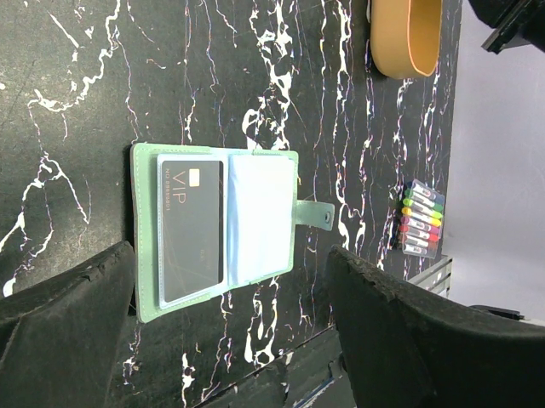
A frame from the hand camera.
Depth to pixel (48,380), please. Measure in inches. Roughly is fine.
About 3 inches
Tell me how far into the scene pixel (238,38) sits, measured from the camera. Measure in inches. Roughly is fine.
About 10 inches
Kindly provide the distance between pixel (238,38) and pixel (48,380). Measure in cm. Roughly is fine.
About 24 centimeters
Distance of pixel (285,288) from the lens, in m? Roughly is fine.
About 0.33 meters
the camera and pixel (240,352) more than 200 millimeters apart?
Yep
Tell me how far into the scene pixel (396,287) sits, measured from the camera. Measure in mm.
About 100 millimeters
